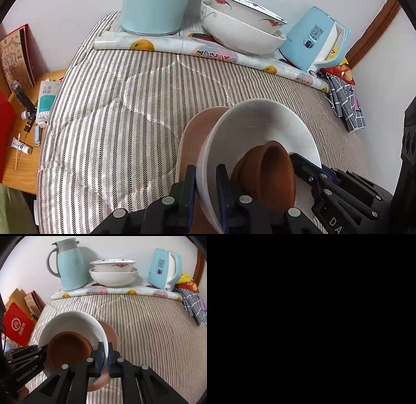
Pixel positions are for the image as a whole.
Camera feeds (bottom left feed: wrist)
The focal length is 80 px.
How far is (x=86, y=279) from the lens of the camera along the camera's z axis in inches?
12.63

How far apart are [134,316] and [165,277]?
0.241 metres

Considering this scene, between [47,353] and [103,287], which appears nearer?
[47,353]

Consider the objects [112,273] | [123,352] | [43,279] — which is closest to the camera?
[123,352]

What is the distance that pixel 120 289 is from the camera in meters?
0.253

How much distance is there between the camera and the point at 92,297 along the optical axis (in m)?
0.269

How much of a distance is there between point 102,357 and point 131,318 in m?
0.156

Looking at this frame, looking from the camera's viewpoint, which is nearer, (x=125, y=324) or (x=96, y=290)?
(x=125, y=324)

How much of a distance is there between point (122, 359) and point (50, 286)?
58.1cm

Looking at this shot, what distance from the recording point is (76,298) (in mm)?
277

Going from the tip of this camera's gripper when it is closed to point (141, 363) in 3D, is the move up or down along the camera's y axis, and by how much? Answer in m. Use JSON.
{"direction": "down", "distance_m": 0.049}

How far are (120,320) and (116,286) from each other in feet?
0.436

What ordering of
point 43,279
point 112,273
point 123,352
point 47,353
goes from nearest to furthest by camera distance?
point 47,353 → point 123,352 → point 112,273 → point 43,279

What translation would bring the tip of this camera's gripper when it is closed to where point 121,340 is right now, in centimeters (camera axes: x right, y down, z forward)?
(3.6, 0.2, 4.9)

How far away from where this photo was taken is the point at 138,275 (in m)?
0.362

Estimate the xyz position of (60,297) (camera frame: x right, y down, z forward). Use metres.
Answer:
(-0.182, -0.110, 0.279)

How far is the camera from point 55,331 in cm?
13.2

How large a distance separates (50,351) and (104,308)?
18.5 cm

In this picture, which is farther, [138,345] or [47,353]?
[138,345]

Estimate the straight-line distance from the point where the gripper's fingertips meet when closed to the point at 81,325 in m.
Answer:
0.057

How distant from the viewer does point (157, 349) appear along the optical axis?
15.6 centimetres

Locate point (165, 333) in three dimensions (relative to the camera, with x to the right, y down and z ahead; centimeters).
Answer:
(16.9, 2.5, 17.5)

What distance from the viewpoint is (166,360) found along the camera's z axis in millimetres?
137

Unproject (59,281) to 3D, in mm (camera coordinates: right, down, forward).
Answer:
(-284, -264, 386)

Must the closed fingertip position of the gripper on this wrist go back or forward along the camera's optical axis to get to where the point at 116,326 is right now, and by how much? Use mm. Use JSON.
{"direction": "forward", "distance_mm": 71}

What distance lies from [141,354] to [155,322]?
106 mm

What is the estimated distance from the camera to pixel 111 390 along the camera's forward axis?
0.118 meters
